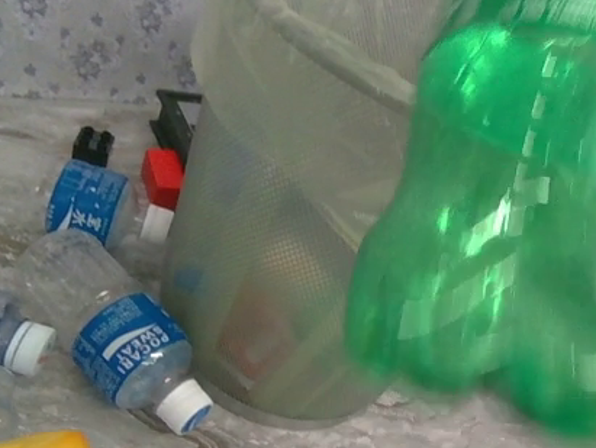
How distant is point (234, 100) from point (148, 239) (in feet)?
0.750

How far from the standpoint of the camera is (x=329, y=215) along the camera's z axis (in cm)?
28.0

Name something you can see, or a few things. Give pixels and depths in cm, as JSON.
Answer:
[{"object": "single bin", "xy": [287, 189], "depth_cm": 29.6}]

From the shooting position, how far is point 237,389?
40.2 centimetres

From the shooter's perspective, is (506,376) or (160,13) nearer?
(506,376)

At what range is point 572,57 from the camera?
0.095m

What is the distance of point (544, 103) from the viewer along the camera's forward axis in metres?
0.096

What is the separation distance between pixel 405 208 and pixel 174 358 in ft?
1.005

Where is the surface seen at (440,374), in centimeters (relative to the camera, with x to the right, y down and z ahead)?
(2.4, 2.5, 9.2)

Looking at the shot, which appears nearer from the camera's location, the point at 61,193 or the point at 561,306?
the point at 561,306

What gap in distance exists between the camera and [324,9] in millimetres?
440

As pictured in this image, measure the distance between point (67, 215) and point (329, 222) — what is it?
0.256m

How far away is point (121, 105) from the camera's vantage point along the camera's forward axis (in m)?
0.677

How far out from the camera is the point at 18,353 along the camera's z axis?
1.193 ft

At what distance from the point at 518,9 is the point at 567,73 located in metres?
0.017

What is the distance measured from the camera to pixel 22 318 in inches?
14.89

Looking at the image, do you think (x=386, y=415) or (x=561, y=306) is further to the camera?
(x=386, y=415)

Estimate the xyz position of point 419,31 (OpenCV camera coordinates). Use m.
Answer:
(0.100, -0.157, 0.460)
